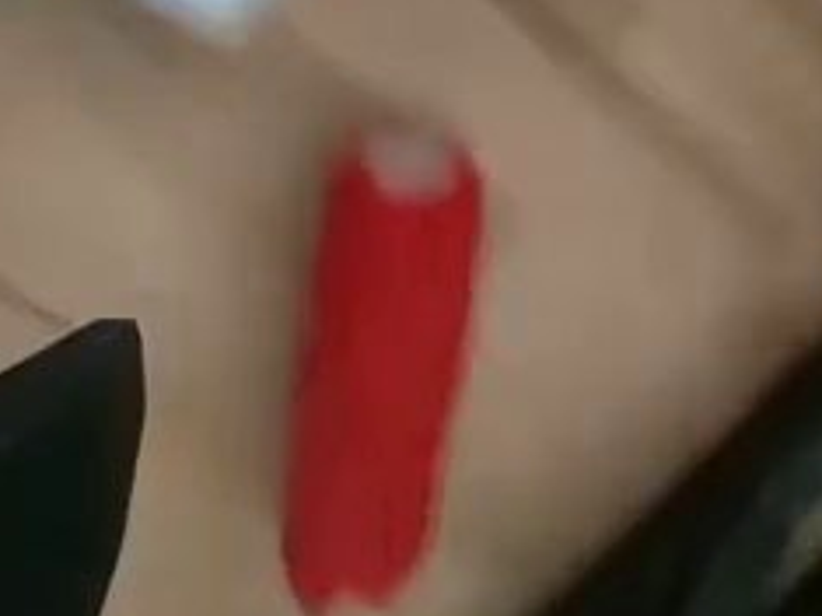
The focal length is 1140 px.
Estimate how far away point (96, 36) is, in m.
0.247
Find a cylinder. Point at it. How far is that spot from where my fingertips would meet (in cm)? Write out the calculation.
Where the fingertips would meet: pixel (524, 389), depth ≈ 10.9 cm
Cylinder: pixel (372, 369), depth ≈ 27.1 cm
Ahead = object depth - fingertip depth = 27.1 - 10.9 = 16.2 cm
Right of the fingertips ≈ -2.0 cm
Down from the fingertips ≈ 2.3 cm
Straight-line distance = √(ahead² + right² + down²) = √(16.2² + (-2.0)² + 2.3²) = 16.5 cm
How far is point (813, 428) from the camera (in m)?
0.291
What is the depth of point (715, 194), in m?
0.277
